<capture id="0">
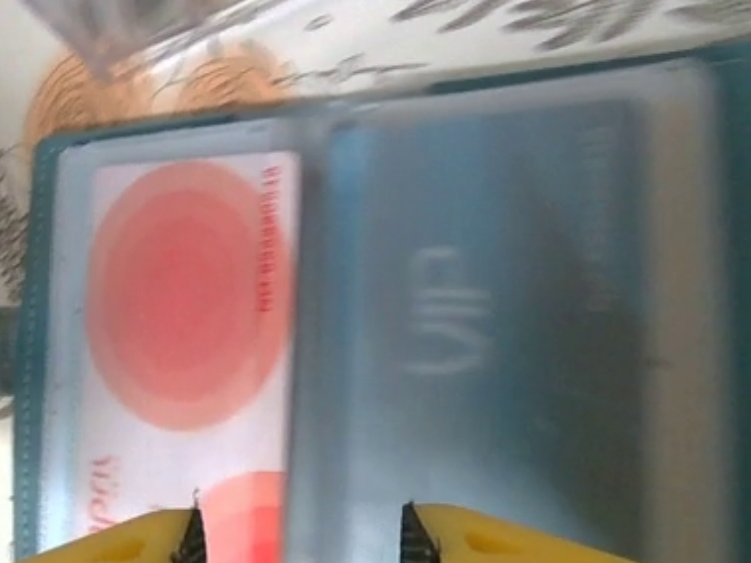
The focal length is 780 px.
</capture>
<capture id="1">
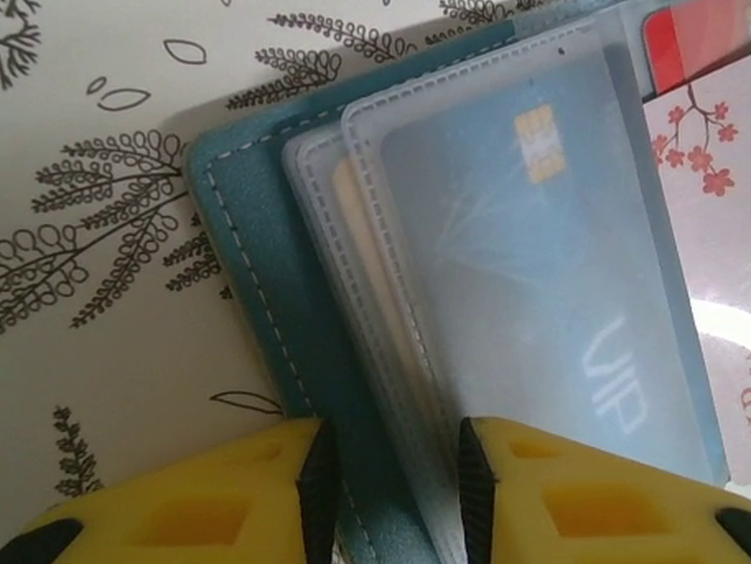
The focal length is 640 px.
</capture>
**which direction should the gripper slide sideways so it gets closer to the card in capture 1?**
right

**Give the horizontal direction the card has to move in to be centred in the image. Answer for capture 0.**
right

